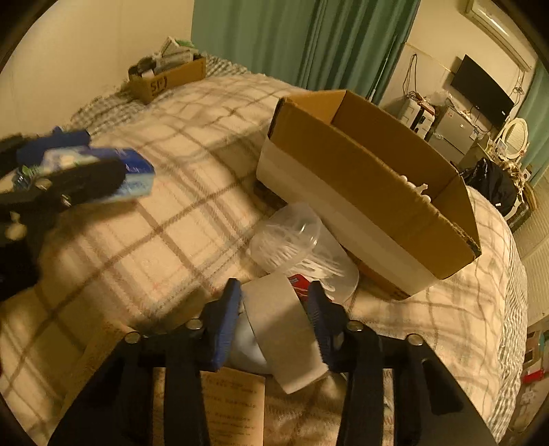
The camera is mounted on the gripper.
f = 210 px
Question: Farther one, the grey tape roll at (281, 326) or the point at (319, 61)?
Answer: The point at (319, 61) is further away.

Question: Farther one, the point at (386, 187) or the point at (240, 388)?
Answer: The point at (386, 187) is further away.

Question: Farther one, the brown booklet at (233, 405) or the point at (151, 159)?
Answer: The point at (151, 159) is further away.

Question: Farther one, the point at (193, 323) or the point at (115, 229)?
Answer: The point at (115, 229) is further away.

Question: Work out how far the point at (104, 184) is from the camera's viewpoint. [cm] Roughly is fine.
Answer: Somewhere near 8 cm.

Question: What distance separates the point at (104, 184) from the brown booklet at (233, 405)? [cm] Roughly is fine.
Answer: They're about 13 cm apart.

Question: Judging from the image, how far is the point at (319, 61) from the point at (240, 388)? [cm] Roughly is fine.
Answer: About 251 cm, straight-line.

